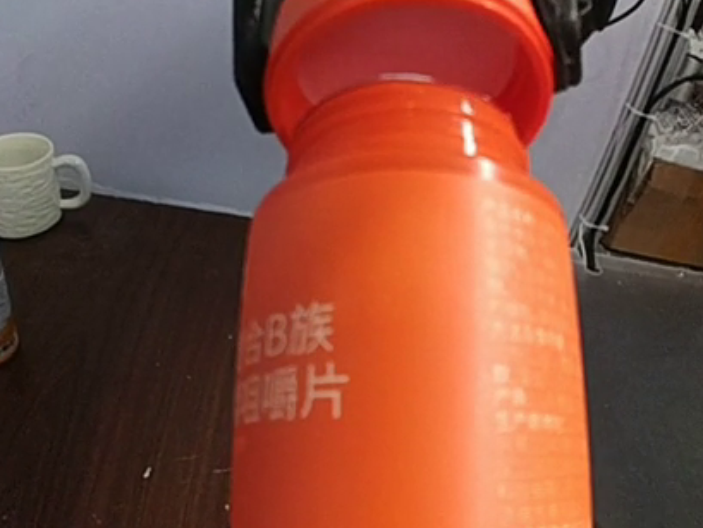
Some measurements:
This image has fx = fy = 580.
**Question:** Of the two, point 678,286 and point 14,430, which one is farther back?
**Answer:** Point 678,286

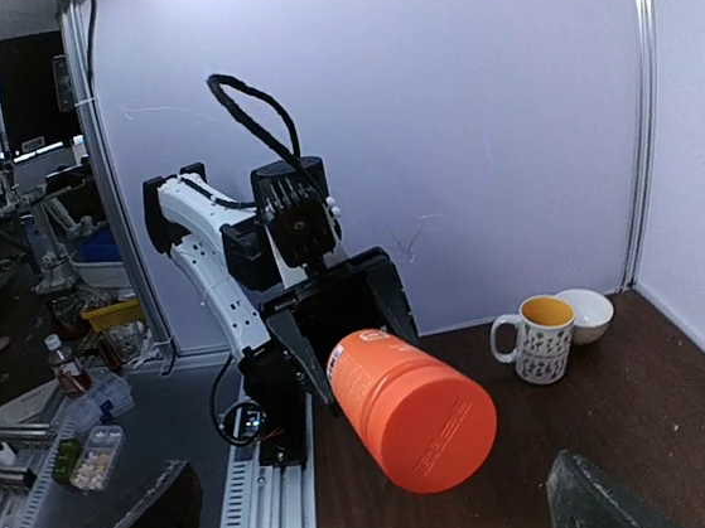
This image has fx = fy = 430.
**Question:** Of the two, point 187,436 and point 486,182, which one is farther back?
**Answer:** Point 486,182

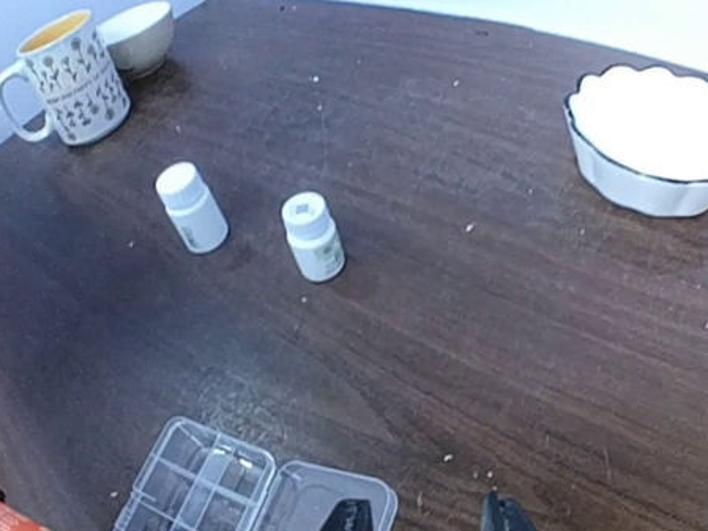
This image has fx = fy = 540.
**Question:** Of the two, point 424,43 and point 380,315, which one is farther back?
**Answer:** Point 424,43

